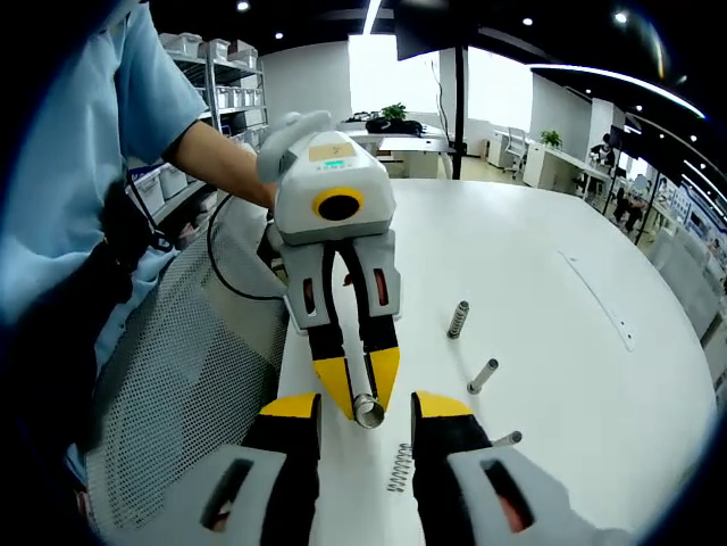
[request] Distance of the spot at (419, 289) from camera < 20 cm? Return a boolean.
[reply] False
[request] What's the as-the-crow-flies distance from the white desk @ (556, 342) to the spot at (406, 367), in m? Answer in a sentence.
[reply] Going straight from the white desk @ (556, 342) to the spot at (406, 367) covers 0.230 m.
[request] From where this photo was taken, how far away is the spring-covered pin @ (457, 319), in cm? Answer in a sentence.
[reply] The spring-covered pin @ (457, 319) has a depth from the camera of 26.6 cm.
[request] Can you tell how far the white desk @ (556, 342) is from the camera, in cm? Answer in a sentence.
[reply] In camera coordinates, the white desk @ (556, 342) has a depth of 26.1 cm.
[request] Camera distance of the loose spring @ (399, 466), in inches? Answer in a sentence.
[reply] The z-distance from the camera to the loose spring @ (399, 466) is 7.0 in.
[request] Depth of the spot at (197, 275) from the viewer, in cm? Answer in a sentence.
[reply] In this image, the depth of the spot at (197, 275) is roughly 22.6 cm.
